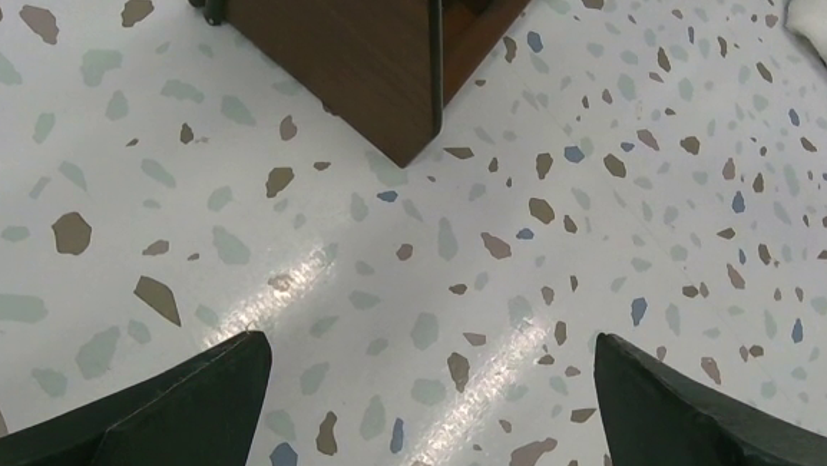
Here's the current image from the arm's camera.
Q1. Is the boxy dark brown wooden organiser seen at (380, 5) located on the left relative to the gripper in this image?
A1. Yes.

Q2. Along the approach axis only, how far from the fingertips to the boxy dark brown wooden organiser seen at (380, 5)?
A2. About 13.8 centimetres.

